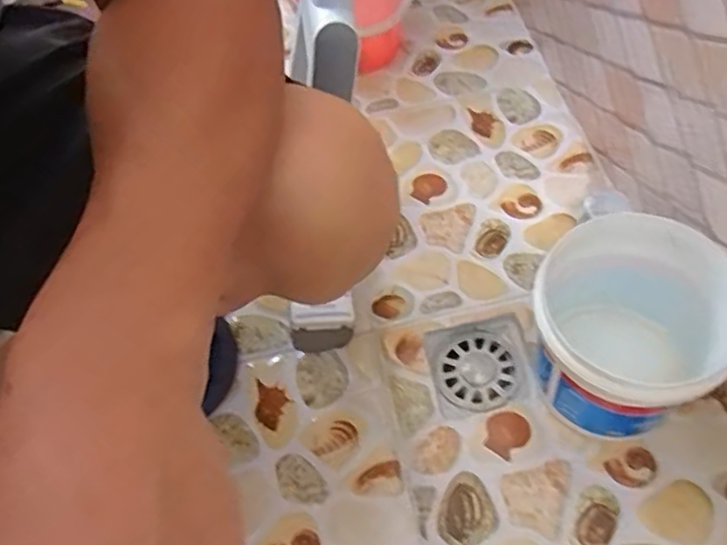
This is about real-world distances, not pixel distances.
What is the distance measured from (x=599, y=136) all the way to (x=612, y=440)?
34.9cm

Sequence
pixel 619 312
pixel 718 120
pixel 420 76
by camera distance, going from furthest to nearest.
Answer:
1. pixel 420 76
2. pixel 619 312
3. pixel 718 120

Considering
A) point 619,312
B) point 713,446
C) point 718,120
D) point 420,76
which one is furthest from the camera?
point 420,76

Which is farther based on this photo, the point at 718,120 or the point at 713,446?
the point at 713,446

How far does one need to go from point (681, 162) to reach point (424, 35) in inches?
17.73

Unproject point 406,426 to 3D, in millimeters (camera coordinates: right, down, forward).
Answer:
(41, 144, 589)

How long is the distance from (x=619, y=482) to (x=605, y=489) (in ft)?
0.04

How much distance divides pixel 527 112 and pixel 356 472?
48.2cm

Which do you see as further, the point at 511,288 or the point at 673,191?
the point at 511,288

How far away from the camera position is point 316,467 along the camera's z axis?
57.7cm

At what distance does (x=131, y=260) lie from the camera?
0.22 metres

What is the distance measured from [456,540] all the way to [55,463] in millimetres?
412

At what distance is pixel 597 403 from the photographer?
48.6 cm

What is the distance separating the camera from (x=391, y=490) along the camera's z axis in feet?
1.83

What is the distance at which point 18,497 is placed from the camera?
0.637 ft

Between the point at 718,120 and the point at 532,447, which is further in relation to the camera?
the point at 532,447

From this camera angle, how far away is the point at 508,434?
568 millimetres

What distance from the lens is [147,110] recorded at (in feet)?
0.81

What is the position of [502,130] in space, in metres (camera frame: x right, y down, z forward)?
(0.173, -0.175, 0.771)

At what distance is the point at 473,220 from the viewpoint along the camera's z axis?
2.301ft

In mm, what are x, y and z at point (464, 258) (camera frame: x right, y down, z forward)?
(110, -16, 680)

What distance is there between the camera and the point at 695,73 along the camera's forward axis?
49.4 cm

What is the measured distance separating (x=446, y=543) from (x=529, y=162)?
0.43m
